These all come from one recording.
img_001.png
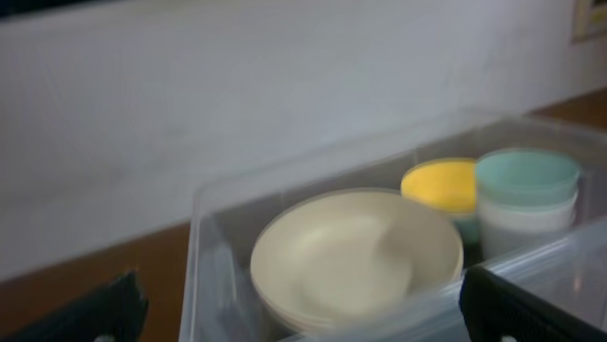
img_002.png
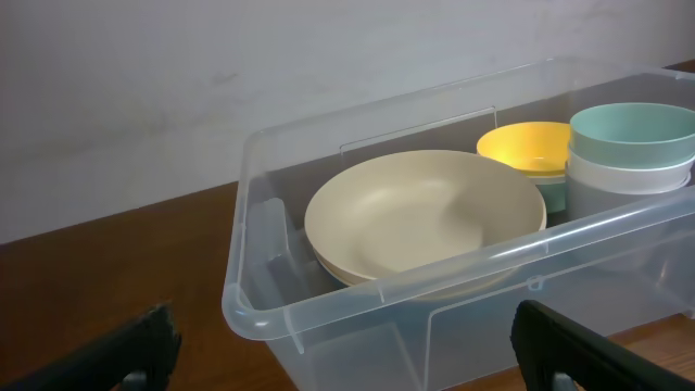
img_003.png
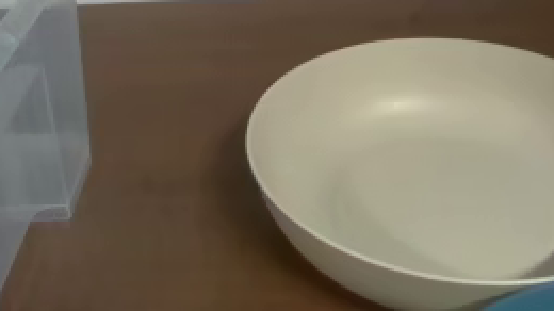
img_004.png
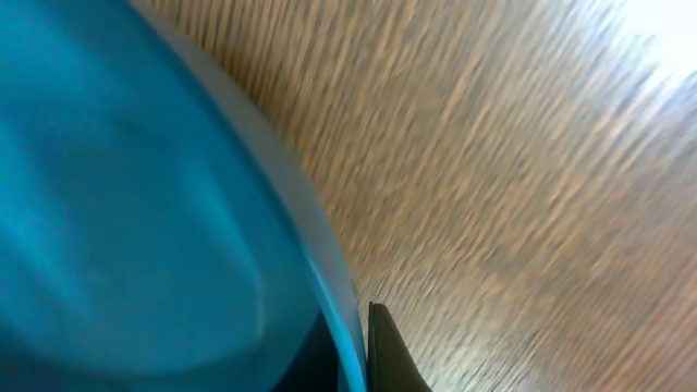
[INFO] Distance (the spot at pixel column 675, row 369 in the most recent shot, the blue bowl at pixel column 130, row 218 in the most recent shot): 16.8 centimeters
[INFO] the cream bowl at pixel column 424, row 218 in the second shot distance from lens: 36.8 centimeters
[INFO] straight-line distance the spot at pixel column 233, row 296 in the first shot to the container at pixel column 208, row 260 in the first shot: 3.9 centimeters
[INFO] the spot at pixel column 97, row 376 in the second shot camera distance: 6.5 centimeters
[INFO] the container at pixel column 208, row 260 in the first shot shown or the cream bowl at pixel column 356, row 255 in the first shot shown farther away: the cream bowl
